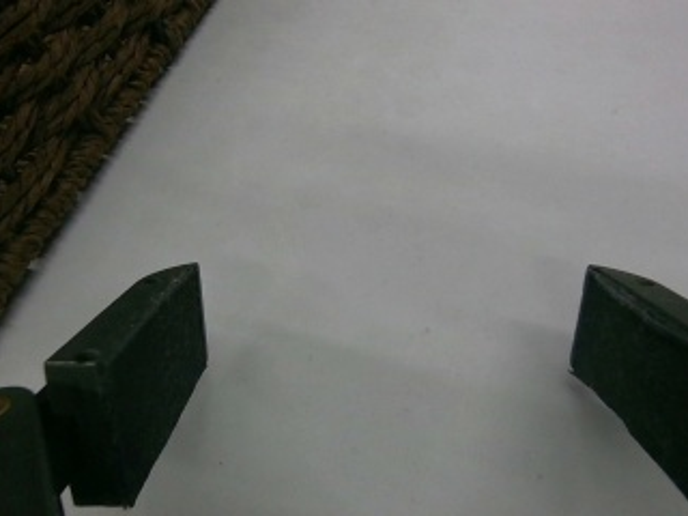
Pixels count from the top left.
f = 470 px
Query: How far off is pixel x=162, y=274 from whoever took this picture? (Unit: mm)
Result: About 87 mm.
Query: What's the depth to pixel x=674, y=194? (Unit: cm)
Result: About 13.7 cm.
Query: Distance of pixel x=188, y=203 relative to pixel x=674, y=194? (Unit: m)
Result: About 0.145 m.
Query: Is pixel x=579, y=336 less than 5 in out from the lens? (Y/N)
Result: Y.
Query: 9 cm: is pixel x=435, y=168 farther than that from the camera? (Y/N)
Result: Y.
